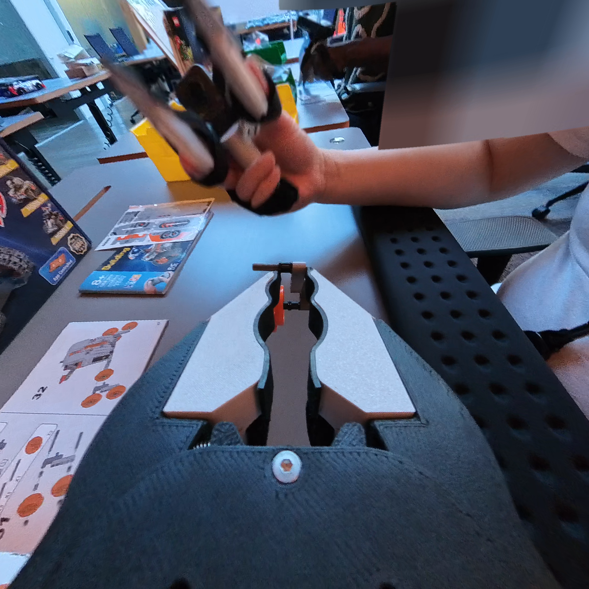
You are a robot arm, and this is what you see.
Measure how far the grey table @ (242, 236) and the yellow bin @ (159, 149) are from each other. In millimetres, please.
~284 millimetres
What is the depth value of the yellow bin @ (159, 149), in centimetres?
~47.5 centimetres
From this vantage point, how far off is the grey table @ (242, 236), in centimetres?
~36.9 centimetres
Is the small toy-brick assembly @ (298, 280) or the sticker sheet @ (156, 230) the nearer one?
the small toy-brick assembly
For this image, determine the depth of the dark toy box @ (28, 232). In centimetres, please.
~30.7 centimetres
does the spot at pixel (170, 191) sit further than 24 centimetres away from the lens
yes
